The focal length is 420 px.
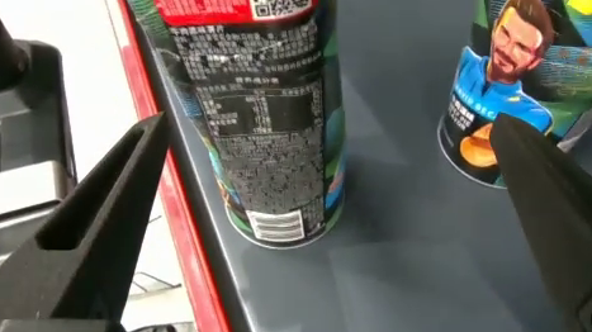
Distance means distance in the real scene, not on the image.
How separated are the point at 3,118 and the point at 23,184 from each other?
0.10m

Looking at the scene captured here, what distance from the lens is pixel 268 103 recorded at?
0.13 meters

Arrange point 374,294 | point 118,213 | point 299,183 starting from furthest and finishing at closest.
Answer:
point 374,294 > point 299,183 > point 118,213

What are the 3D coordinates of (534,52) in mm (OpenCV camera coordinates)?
(93, -44, 159)

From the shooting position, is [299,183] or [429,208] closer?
[299,183]

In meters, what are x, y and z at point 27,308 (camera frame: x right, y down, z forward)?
(-0.043, 0.023, 0.068)

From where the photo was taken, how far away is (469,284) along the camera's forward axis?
0.672ft

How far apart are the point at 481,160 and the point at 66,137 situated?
0.44 m

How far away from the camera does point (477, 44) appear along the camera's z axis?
0.611 ft

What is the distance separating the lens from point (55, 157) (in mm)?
443

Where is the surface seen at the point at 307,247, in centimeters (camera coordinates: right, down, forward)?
(0.6, 4.3, 22.3)

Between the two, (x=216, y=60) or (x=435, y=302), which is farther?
(x=435, y=302)

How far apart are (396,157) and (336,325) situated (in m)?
0.10

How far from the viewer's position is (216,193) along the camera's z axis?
243 millimetres

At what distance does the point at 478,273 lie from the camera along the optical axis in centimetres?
20.7

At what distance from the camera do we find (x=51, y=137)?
45.6 cm

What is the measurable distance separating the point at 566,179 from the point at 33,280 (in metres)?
0.11

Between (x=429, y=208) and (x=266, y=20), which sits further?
(x=429, y=208)

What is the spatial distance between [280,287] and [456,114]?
0.13m

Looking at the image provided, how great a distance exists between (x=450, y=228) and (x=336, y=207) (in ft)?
0.21

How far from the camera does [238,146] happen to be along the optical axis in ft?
0.47

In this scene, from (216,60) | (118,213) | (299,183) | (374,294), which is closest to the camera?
(118,213)

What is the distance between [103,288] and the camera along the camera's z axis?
84mm
